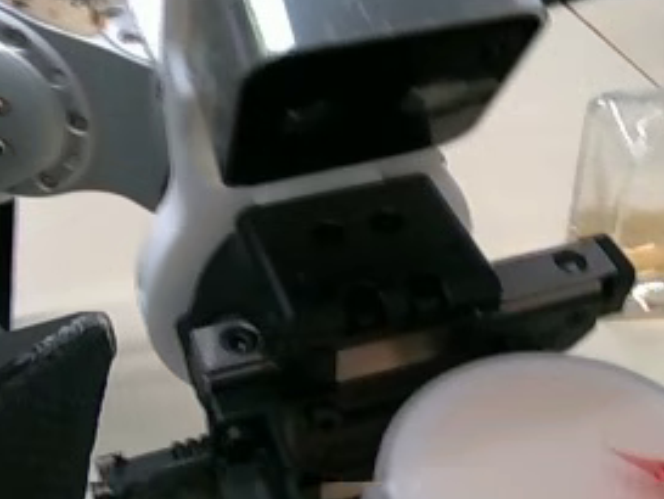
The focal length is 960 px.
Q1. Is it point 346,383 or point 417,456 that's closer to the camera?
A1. Point 417,456

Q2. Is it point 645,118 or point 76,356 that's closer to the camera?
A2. Point 76,356

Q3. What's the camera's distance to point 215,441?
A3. Roughly 14.7 cm

